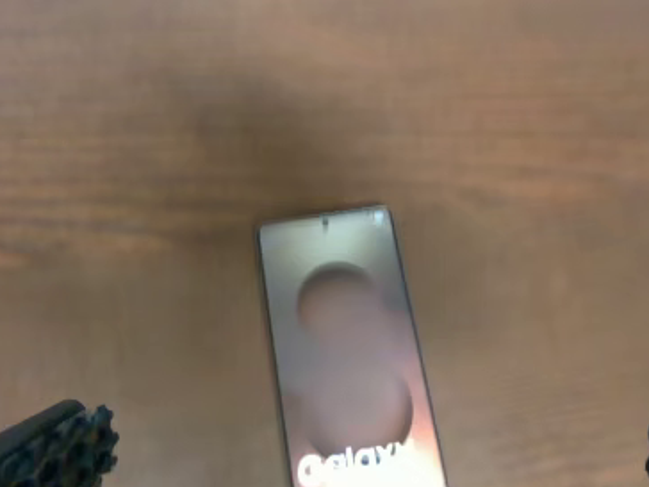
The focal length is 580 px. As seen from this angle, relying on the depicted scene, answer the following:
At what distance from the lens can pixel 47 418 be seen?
8.9 cm

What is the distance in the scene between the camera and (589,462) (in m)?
0.30

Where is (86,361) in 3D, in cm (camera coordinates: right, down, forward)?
(-11.7, 5.8, 30.1)

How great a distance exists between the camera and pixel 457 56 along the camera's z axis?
1.254 ft

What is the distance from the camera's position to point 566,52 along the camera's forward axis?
391mm

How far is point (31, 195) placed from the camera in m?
0.33

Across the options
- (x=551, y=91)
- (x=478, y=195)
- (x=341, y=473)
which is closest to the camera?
(x=341, y=473)

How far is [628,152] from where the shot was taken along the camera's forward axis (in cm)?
36.8

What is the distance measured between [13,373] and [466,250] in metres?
0.24

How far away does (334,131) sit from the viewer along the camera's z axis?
1.166ft

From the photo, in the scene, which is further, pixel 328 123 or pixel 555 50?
pixel 555 50

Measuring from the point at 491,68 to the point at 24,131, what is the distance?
0.29 metres

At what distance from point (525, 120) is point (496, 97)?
0.080 ft

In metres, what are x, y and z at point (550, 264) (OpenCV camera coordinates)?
(0.136, 0.013, 0.337)

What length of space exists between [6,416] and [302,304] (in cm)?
14.9

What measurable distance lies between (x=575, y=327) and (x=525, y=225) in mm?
67

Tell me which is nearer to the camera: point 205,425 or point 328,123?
point 205,425

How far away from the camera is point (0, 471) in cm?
7.7

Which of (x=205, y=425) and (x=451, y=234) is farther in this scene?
(x=451, y=234)

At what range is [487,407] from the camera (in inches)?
12.08

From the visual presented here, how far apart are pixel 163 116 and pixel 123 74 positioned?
0.124 feet

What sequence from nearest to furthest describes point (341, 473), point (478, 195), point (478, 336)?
point (341, 473), point (478, 336), point (478, 195)

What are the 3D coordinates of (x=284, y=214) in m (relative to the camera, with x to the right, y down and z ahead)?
(-0.022, -0.016, 0.335)
